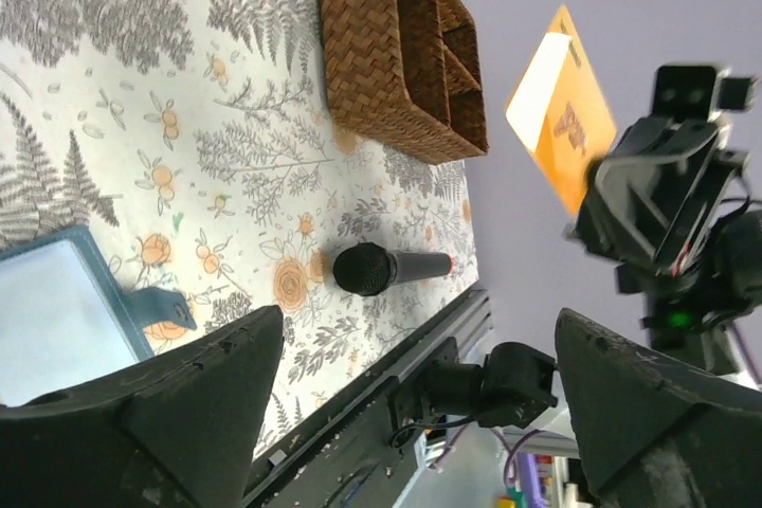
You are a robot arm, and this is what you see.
Q1. Moving sideways at a steady speed, the card holder located at (58, 323) would exit the picture slowest by heading which way, left or right?
A1. right

Q2. Suppose the image is mirrored so that its top and bottom trade places. Is the card holder located at (58, 323) then on the right or left side?
A2. left

